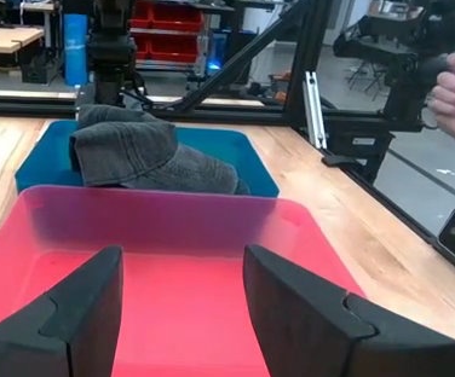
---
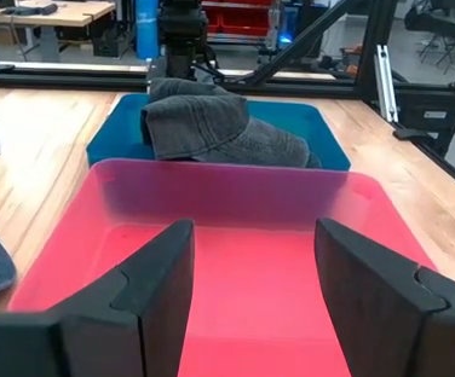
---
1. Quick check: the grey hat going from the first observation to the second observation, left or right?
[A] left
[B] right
B
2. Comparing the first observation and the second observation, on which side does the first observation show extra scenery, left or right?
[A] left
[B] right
B
